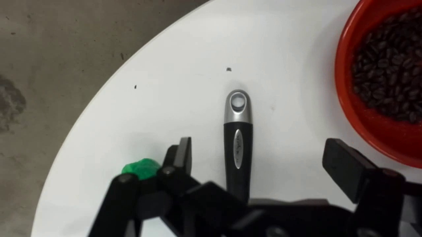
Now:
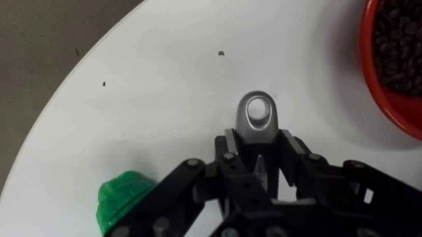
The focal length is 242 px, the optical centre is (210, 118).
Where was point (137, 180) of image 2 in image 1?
[151, 166]
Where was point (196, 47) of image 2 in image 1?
[209, 62]
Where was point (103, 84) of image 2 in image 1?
[135, 87]
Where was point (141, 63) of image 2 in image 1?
[165, 72]
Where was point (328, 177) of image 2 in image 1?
on the gripper
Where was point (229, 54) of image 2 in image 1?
[236, 70]
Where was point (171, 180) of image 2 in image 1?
on the gripper
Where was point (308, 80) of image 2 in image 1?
[302, 97]
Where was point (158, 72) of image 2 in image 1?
[177, 81]
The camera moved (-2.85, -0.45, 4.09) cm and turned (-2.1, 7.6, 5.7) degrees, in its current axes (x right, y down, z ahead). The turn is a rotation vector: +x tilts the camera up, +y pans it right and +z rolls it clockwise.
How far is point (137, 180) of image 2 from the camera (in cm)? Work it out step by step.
Same point in image 1: (151, 166)
Lens distortion: small
With the camera's turn undone = (151, 166) rotated by (2.1, -7.6, -5.7) degrees = (121, 166)
Disparity in x = 121 - 137 = -16 px
Pixels from centre = 121 - 210 = -89 px
Depth = (focal length * move right - pixels from centre * move ahead) / disparity = (242 * (-2.85) - (-89) * 4.09) / (-16) = (-689.7 - (-364.01)) / (-16) = -325.69 / (-16) = 20.4 cm
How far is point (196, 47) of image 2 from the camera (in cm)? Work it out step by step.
Same point in image 1: (209, 62)
Lens distortion: small
With the camera's turn undone = (209, 62) rotated by (2.1, -7.6, -5.7) degrees = (170, 54)
Disparity in x = 170 - 196 = -26 px
Pixels from centre = 170 - 210 = -40 px
Depth = (focal length * move right - pixels from centre * move ahead) / disparity = (242 * (-2.85) - (-40) * 4.09) / (-26) = (-689.7 - (-163.6)) / (-26) = -526.1 / (-26) = 20.2 cm
